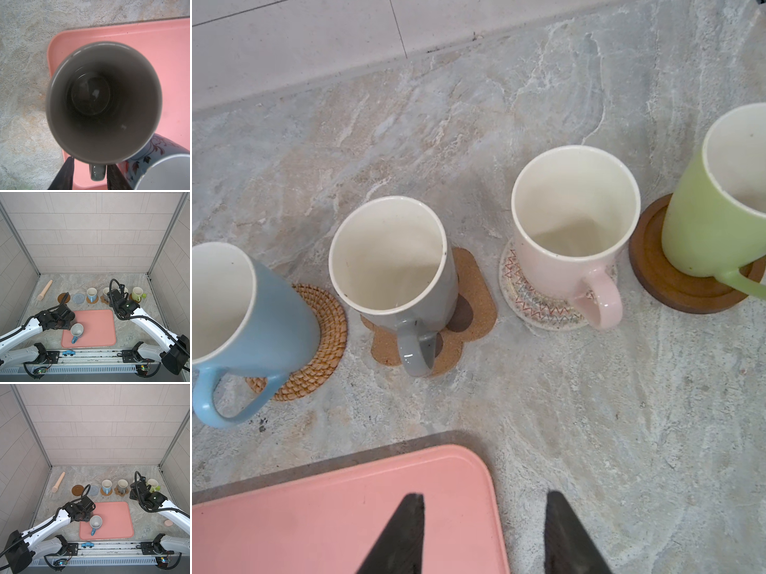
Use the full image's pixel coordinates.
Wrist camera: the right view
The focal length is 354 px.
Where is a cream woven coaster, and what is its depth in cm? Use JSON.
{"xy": [540, 310], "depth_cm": 31.8}
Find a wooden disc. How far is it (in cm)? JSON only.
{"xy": [672, 289], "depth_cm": 30.4}
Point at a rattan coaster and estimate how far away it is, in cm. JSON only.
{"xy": [327, 344], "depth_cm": 33.5}
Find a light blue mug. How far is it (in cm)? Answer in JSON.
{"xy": [223, 304], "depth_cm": 28.6}
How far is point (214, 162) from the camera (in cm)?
43.5
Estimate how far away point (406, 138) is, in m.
0.406
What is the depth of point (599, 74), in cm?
39.8
